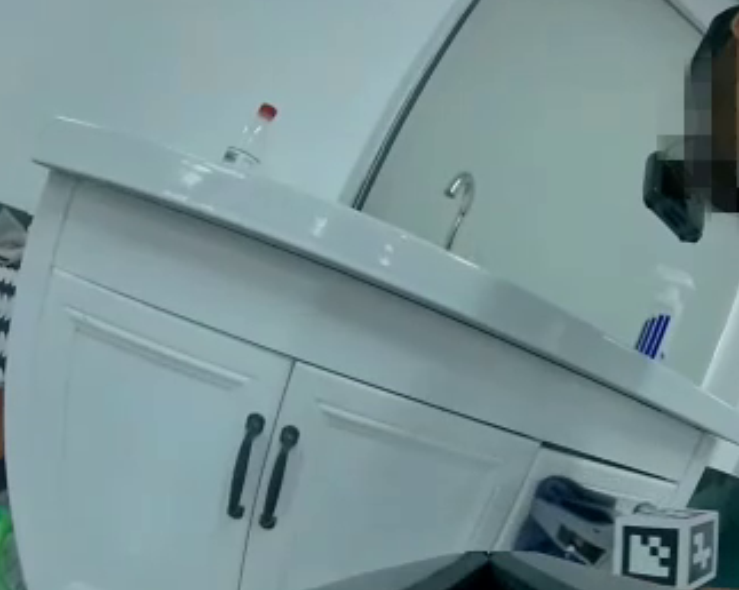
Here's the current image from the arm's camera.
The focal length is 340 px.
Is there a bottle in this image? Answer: yes
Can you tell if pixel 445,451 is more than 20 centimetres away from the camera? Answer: yes
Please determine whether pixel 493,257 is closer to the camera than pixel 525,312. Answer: no
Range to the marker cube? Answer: 15.7 centimetres
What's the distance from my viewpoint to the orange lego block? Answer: can't see any orange lego block
